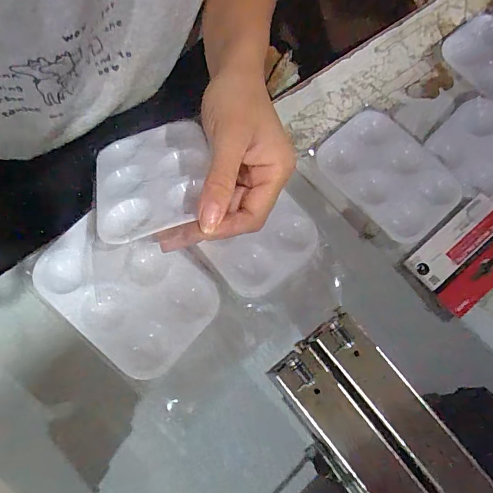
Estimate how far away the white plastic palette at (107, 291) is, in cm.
29.3
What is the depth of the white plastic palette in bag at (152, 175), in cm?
28.8
